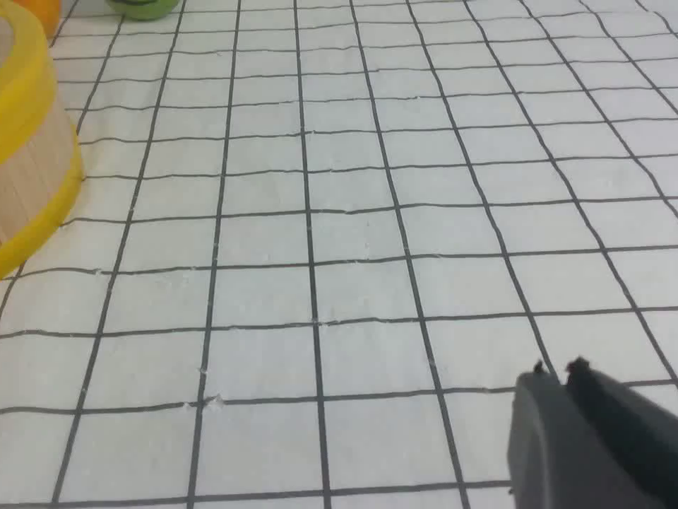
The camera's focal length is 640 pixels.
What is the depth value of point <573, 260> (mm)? The distance from the camera to point <573, 260> comes out to 326 millimetres.
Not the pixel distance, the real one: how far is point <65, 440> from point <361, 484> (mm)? From point <65, 440> to point <361, 484> it is 121 millimetres.
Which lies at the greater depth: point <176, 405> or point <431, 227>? Of the two, point <176, 405> and point <431, 227>, the farther is point <431, 227>.
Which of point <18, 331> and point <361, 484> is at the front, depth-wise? In the comparison between point <18, 331> and point <361, 484>, the closer to the camera is point <361, 484>.
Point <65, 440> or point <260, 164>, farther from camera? Out of point <65, 440> and point <260, 164>, the one further from the camera is point <260, 164>.
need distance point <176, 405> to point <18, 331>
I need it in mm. The estimated distance from point <18, 331> to point <176, 405> is 92 millimetres.
